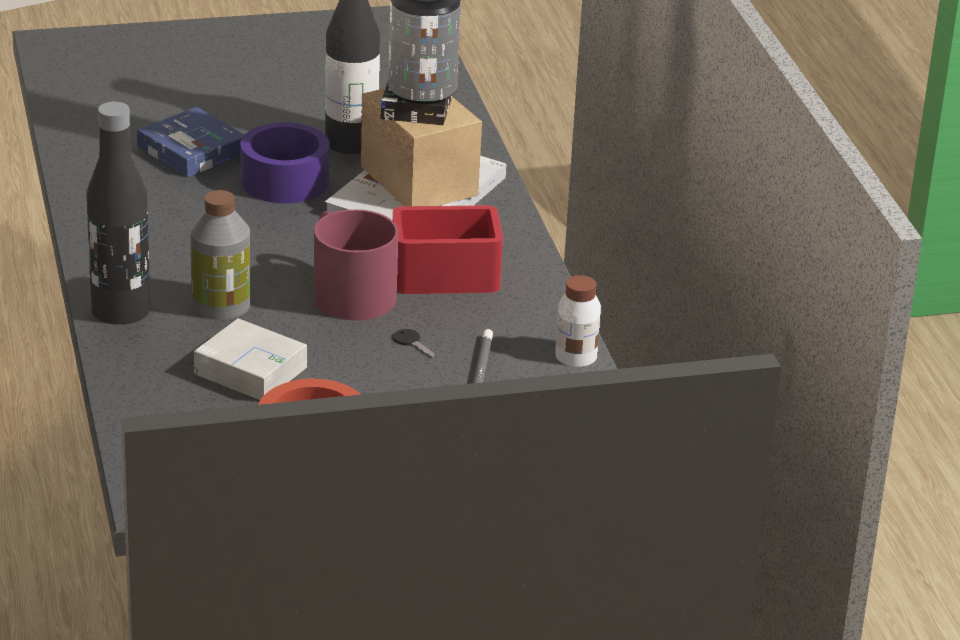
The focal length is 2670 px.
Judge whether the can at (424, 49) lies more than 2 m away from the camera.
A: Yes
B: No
A

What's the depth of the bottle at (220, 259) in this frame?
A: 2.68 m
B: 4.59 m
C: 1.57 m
A

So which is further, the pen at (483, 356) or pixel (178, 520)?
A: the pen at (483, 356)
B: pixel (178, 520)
A

